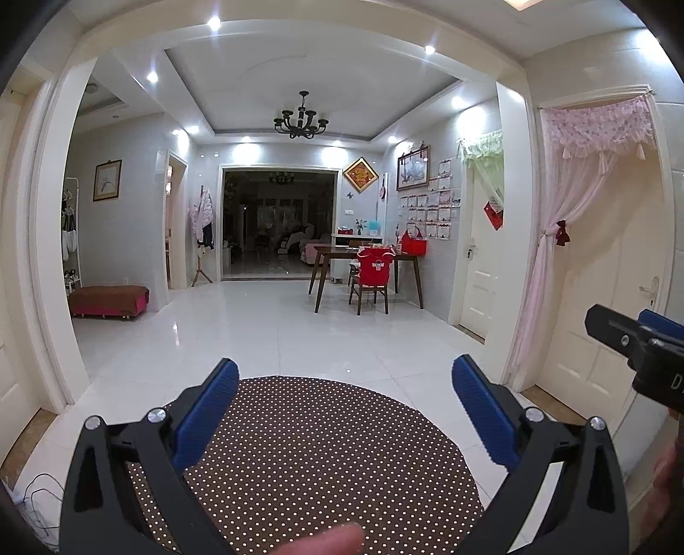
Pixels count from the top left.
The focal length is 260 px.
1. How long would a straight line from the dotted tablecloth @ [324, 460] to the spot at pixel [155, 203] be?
3.47 m.
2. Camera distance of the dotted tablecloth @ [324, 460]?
0.33 m.
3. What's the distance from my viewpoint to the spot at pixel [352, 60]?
1.83 m.
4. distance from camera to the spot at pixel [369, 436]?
0.39 m.
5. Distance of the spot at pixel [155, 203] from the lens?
2.56 m.
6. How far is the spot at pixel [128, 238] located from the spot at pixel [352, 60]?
3.24 m.
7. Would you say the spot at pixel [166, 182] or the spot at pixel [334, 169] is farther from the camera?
The spot at pixel [334, 169].
